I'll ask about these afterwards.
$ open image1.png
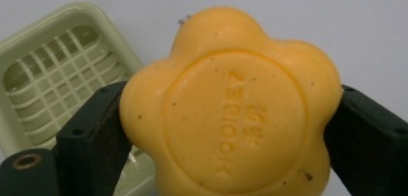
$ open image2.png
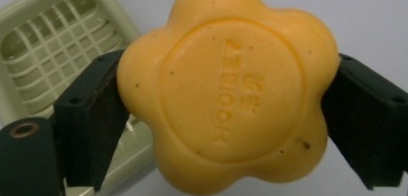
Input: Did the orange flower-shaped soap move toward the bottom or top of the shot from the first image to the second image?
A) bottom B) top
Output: B
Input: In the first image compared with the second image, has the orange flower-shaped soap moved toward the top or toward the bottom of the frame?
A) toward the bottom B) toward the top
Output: A
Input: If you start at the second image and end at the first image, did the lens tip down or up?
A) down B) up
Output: B
